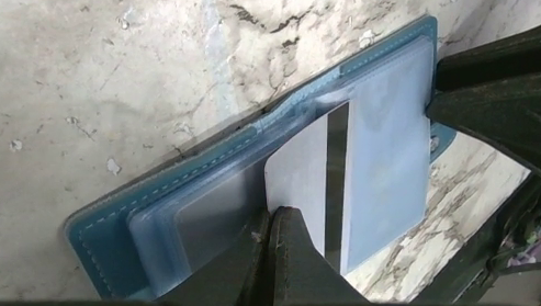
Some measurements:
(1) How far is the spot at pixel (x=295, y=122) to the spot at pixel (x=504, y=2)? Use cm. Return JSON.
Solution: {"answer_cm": 15.2}
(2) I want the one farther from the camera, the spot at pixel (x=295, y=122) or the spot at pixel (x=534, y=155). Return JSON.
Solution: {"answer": "spot at pixel (x=534, y=155)"}
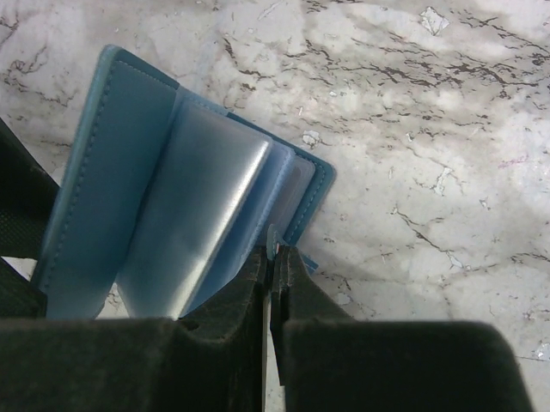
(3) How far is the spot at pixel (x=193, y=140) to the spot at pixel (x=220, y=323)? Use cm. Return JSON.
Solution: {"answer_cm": 8.7}
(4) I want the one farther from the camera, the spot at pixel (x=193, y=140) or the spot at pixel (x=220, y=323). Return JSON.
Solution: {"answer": "spot at pixel (x=193, y=140)"}
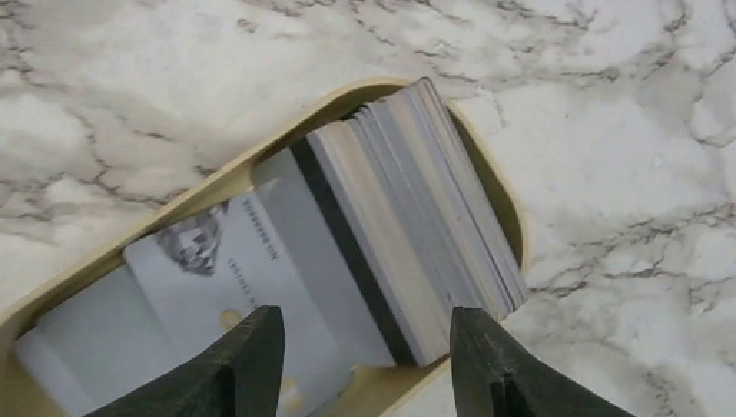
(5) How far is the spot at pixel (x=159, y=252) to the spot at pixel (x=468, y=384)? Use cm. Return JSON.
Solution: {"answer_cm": 13.4}
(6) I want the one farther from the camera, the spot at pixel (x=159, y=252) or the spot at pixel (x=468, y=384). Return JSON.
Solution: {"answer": "spot at pixel (x=159, y=252)"}
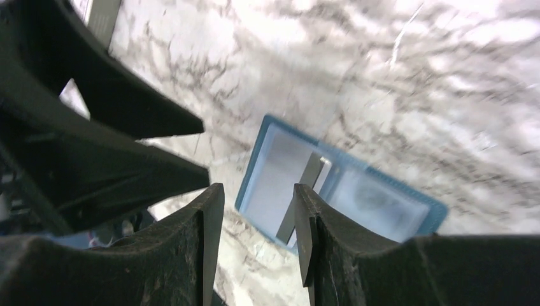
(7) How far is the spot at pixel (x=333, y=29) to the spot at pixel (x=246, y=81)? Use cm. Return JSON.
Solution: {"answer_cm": 9.2}
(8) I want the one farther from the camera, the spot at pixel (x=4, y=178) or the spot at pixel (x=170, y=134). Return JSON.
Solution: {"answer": "spot at pixel (x=170, y=134)"}
